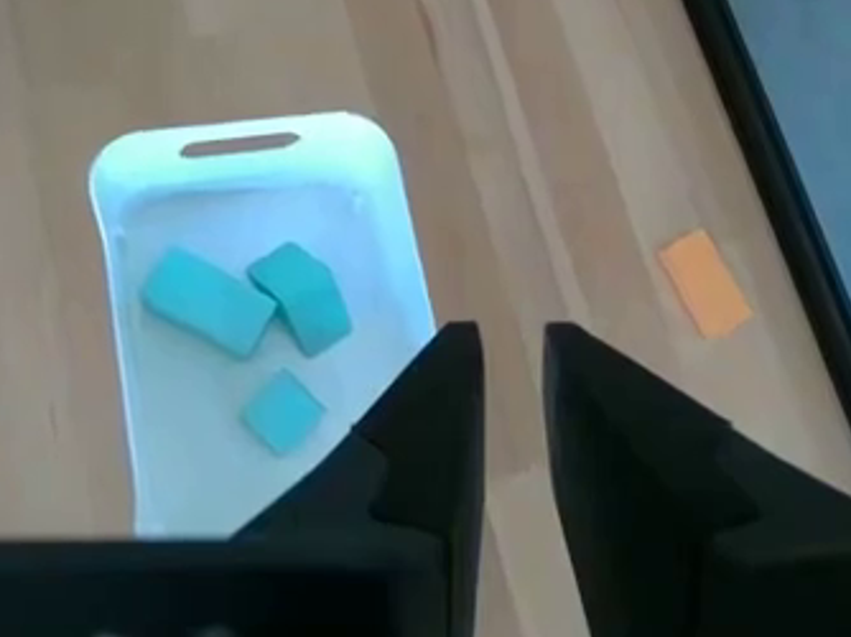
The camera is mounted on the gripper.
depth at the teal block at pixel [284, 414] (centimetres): 39.7
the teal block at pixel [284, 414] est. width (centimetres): 3.2
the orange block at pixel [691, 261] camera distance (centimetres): 51.6
